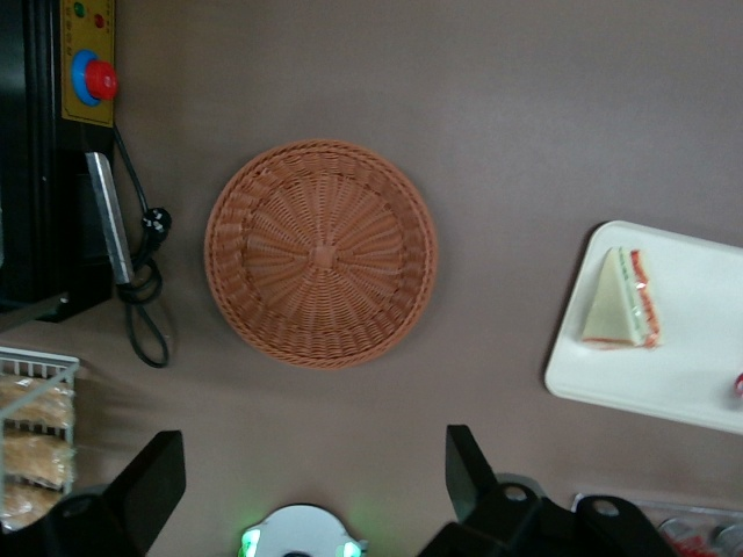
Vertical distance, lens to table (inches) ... 24.2
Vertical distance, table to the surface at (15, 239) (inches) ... 5.6
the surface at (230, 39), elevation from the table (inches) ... 0.0
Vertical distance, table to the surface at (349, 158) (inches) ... 1.8
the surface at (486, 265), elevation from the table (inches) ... 0.0
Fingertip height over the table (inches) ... 18.4
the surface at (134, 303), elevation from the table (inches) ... 0.9
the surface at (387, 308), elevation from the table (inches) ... 0.9
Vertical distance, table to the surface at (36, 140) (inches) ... 5.3
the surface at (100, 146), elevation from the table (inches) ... 1.8
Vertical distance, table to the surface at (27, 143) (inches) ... 5.5
